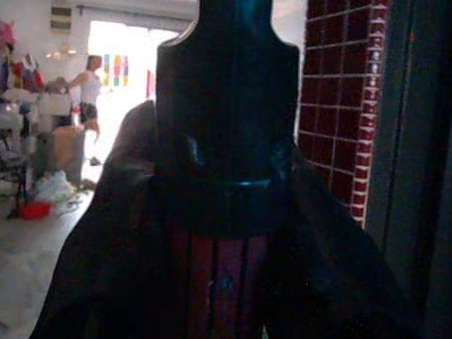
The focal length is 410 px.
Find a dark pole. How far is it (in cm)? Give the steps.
Position in the image: (206, 176)
Edges: (158, 133), (291, 134)
Size in pixels = √((291 − 158)² + (134 − 133)²) = 133 px
Real size ≈ 2.1 cm
Distance from the camera = focal length × real size ÷ size in pixels = 410 × 2.1 ÷ 133 = 6.5 cm
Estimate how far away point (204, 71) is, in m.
0.060
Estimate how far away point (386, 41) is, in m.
0.587
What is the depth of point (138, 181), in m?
0.069
